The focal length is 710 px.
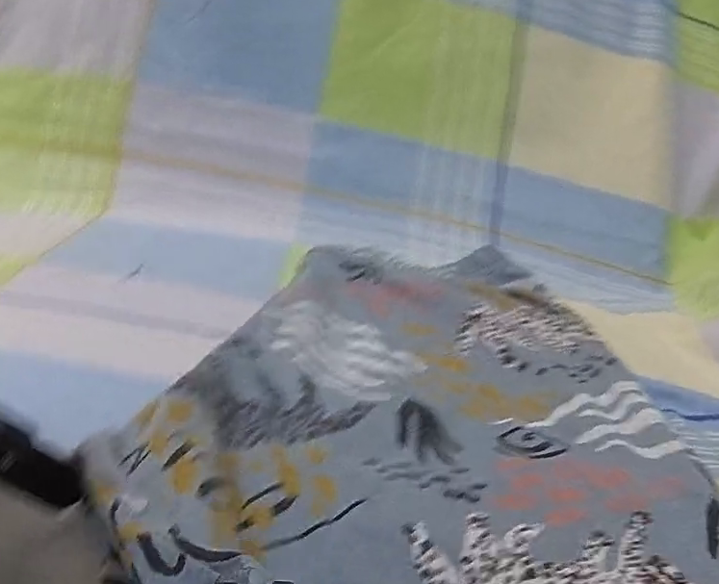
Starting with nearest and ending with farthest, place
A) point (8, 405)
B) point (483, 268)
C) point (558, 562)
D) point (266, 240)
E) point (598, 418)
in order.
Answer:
point (558, 562), point (8, 405), point (598, 418), point (483, 268), point (266, 240)

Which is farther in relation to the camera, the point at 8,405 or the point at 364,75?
the point at 364,75

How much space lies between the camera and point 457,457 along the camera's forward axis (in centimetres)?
30.0

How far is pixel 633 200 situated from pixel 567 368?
323 mm

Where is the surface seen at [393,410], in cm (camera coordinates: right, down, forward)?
(1.5, 5.3, 32.4)

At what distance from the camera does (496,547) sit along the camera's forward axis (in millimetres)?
245

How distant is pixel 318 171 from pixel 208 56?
0.482ft

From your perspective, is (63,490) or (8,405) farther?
(8,405)

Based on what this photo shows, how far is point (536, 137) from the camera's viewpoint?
65.8cm

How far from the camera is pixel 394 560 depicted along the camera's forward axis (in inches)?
9.17

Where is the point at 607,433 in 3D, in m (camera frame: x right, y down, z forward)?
(0.120, 0.063, 0.329)

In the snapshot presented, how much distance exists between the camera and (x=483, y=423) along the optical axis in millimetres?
333

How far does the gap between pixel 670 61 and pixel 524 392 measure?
462 mm

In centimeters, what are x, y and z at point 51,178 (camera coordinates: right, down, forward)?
(-27.3, -11.2, 61.2)

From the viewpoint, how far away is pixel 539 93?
657mm

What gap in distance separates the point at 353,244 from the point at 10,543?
1.414 ft

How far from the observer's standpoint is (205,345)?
1.252ft

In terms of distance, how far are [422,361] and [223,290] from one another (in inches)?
6.25

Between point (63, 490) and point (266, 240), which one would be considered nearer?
point (63, 490)

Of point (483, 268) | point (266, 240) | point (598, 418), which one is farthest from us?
point (266, 240)

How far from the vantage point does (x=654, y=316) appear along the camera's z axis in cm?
59.1

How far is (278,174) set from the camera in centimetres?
63.8

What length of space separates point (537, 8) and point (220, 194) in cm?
35.3
